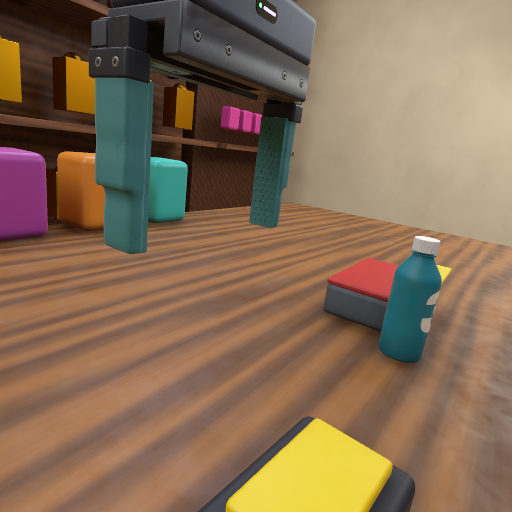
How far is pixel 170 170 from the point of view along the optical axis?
3.483 feet

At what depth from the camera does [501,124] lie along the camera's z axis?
2.45 m

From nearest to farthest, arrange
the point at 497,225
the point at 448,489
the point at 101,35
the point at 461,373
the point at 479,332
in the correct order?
1. the point at 101,35
2. the point at 448,489
3. the point at 461,373
4. the point at 479,332
5. the point at 497,225

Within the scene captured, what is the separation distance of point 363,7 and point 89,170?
110.57 inches

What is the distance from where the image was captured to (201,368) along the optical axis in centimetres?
41.9

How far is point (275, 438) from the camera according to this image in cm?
33.0

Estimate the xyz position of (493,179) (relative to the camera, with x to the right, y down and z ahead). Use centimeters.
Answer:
(159.3, -51.3, 251.8)

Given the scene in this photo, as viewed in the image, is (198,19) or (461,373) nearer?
(198,19)

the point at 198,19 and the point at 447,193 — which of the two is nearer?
the point at 198,19

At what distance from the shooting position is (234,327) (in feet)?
1.72

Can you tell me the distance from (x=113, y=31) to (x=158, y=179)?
3.032ft

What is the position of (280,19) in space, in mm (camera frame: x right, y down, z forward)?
(13, -122, 194)

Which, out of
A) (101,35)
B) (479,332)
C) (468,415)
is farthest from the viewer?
(479,332)

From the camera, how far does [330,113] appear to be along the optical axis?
306.9 centimetres

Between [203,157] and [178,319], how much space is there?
6.968 feet

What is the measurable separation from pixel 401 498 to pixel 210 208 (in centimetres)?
253.9

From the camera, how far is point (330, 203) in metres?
3.19

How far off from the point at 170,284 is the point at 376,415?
1.304 feet

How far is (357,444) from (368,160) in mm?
2958

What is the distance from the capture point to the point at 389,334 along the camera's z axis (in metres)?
0.49

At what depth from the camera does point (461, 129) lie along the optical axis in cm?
257.5

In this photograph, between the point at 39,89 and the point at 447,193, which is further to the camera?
the point at 447,193

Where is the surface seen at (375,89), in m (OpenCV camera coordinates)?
(0.905, -1.261, 2.844)
